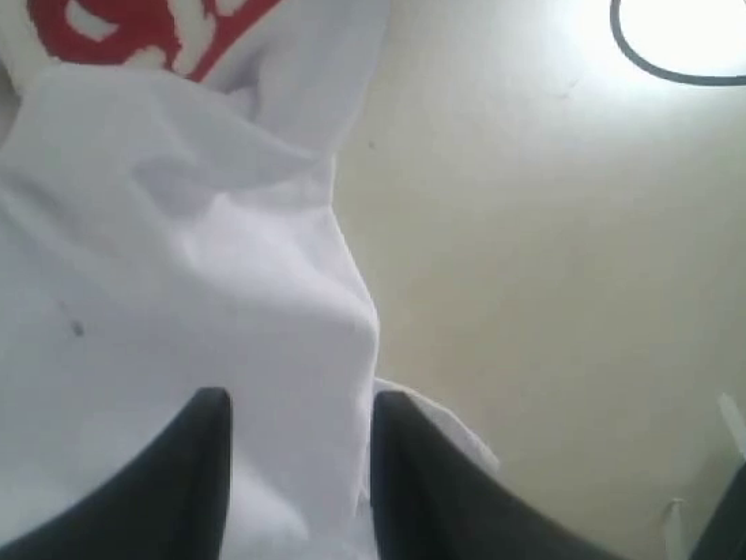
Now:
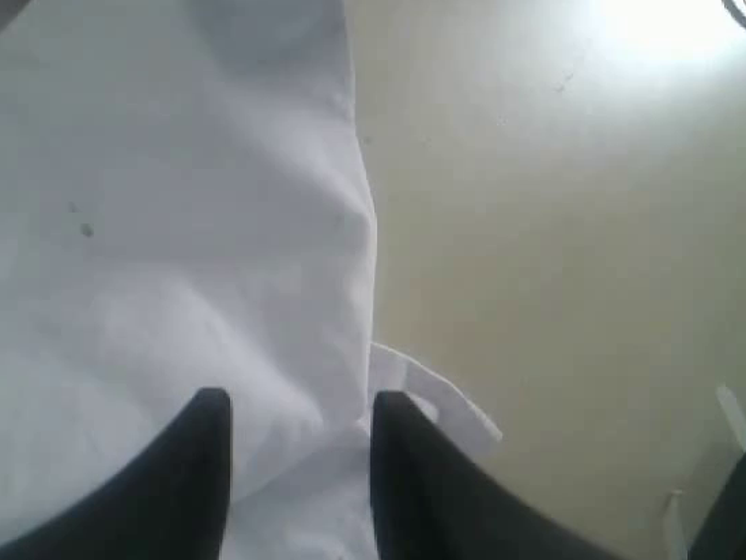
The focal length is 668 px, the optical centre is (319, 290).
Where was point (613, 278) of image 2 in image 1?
[612, 289]
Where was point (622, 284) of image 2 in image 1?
[622, 294]
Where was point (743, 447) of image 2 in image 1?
[745, 455]
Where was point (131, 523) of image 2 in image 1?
on the gripper
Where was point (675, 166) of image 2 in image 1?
[674, 172]
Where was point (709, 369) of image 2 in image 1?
[709, 378]
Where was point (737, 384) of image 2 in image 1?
[737, 392]
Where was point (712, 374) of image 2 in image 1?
[712, 382]
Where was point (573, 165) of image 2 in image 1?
[572, 175]
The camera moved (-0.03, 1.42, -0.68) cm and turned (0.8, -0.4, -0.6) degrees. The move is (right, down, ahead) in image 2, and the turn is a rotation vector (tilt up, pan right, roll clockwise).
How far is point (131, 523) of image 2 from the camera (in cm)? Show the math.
In image 1: it moves with the camera, so can't triangulate
Estimated depth ~ 7.1 cm
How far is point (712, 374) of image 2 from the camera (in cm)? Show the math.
In image 1: (712, 382)
Lens distortion: small
With the camera's turn undone = (712, 382) rotated by (-0.8, 0.4, 0.6) degrees = (718, 396)
Parallax in y = 396 - 374 = 22 px
Pixels from centre = 396 - 290 = 106 px
Depth = (focal length * move down - pixels from centre * move ahead) / parallax = (668 * 1.42 - 106 * (-0.68)) / 22 = (948.56 - (-72.08)) / 22 = 1020.64 / 22 = 46.4 cm
